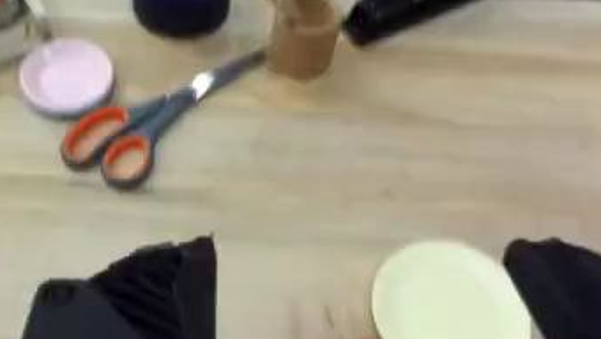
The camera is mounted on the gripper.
Compare the depth of the surface at (x=301, y=66) and the cream plate @ (x=451, y=315); which is closer to the camera? Answer: The cream plate @ (x=451, y=315)
How distant is the surface at (x=30, y=258) from the cream plate @ (x=451, y=315), in cm? Answer: 31.6 cm
Is the surface at (x=94, y=138) more than 30 cm from where the picture was taken? True or false? Answer: True
which one is more distant the surface at (x=149, y=166) or the surface at (x=334, y=97) Answer: The surface at (x=334, y=97)
I'd like to know which is nearer the camera: the surface at (x=30, y=258) or the surface at (x=296, y=20). Answer: The surface at (x=30, y=258)
Work out how far the surface at (x=221, y=262) is from the camera's viewpoint. (in cm) Answer: 48.2 cm
